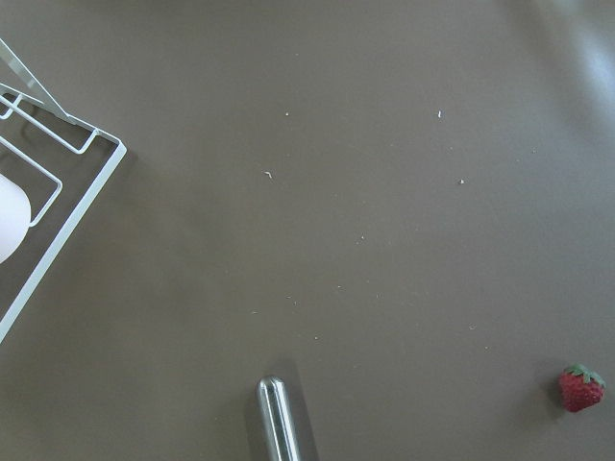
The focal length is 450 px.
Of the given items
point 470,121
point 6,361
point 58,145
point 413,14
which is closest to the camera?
point 6,361

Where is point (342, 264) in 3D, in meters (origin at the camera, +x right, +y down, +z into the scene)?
(0.030, 0.027, 0.384)

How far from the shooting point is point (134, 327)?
1.178 feet

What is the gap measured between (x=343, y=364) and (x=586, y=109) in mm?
347

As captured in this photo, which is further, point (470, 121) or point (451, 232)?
point (470, 121)

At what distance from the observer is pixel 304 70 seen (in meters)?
0.435

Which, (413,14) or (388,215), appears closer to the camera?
(388,215)

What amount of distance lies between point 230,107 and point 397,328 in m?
0.251

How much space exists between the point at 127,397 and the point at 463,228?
0.313 m

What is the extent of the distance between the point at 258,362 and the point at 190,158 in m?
0.188

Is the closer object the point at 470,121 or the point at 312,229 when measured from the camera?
the point at 312,229

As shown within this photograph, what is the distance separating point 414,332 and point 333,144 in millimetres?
183

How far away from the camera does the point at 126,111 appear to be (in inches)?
16.16

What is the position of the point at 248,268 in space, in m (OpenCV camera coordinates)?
(-0.050, 0.030, 0.378)

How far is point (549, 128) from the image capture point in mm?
434

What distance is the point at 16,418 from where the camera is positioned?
33.6 cm

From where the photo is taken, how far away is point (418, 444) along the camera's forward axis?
1.144 feet

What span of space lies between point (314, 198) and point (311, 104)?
9.5cm

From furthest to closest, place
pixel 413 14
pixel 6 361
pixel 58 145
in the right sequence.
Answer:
pixel 413 14 → pixel 58 145 → pixel 6 361

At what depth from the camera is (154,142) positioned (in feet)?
1.325

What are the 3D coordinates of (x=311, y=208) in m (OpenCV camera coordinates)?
(0.003, -0.021, 0.396)

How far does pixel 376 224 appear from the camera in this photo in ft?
1.300

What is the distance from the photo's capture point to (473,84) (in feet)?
1.452
